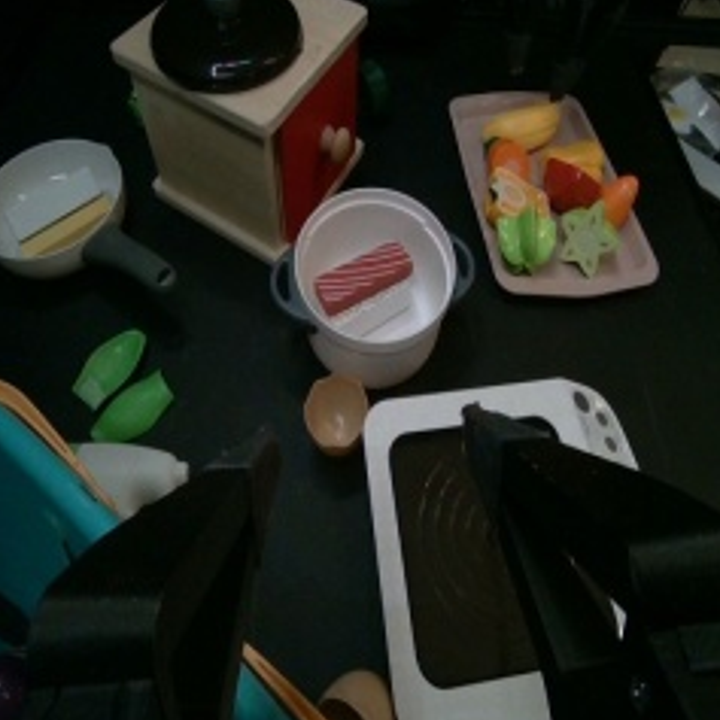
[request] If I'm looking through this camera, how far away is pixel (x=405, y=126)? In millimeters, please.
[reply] I'd say 519 millimeters.
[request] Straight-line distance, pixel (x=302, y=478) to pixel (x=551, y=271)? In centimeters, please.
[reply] 26.2 centimeters or so.
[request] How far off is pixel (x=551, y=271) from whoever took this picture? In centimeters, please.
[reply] Pixel (x=551, y=271) sits about 42.6 centimeters away.
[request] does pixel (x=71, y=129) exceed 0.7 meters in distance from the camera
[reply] no
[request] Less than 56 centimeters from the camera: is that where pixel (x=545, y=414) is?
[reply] yes
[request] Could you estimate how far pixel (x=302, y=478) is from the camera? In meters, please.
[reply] Somewhere near 0.333 meters.
